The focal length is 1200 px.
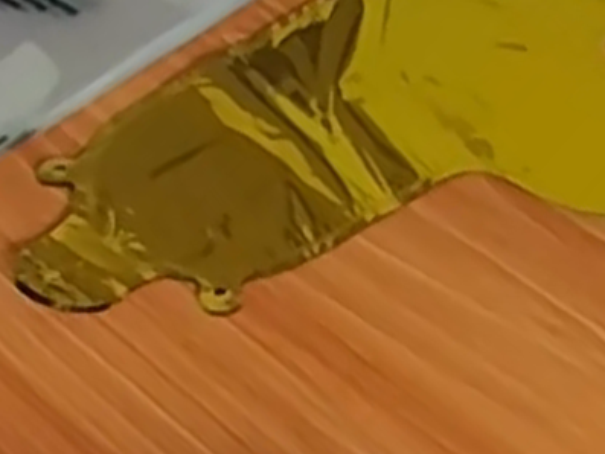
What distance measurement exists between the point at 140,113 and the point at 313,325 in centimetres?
13.3

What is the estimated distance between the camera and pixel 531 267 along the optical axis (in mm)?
448

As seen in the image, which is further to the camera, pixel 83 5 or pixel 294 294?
pixel 83 5

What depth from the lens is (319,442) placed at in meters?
0.40

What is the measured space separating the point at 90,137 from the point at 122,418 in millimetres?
148

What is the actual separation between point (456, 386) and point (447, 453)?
0.088 feet

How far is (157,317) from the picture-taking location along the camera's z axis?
1.420 feet

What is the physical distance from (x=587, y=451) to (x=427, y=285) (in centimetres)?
8.8

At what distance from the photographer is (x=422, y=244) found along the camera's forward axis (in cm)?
45.8

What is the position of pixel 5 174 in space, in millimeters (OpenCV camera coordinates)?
(-114, -20, 482)

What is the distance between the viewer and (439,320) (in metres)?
0.43

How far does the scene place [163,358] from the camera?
422 mm

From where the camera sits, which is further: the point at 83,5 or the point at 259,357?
the point at 83,5

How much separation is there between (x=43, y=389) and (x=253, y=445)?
0.07m

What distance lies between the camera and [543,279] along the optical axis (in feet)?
1.46

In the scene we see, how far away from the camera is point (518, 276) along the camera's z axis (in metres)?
0.45

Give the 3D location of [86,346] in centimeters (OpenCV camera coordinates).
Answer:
(-7.4, 4.1, 42.4)

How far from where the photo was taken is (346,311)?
43.8cm

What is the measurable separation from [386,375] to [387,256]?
5.3 cm

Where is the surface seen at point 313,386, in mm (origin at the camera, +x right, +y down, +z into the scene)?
(4, 55, 418)

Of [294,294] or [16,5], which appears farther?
[16,5]
